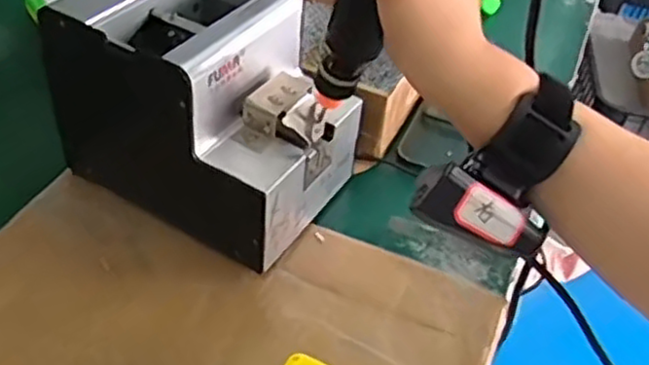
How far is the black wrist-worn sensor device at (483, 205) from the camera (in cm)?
38.6
